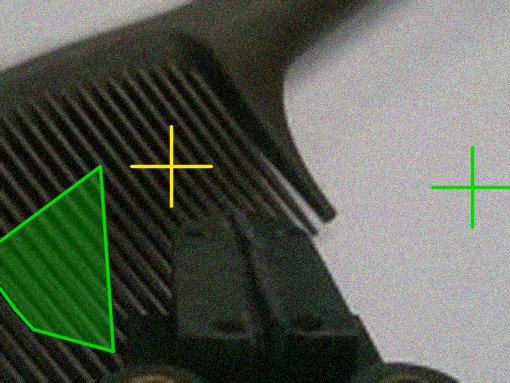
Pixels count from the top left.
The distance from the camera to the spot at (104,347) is 99 millimetres.
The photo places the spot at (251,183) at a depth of 121 millimetres.
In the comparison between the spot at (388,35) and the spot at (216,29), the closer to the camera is the spot at (216,29).
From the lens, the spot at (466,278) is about 149 millimetres away.
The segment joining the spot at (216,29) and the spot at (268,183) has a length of 27 millimetres.
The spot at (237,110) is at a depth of 124 millimetres.
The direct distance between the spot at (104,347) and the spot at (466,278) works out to 79 millimetres.
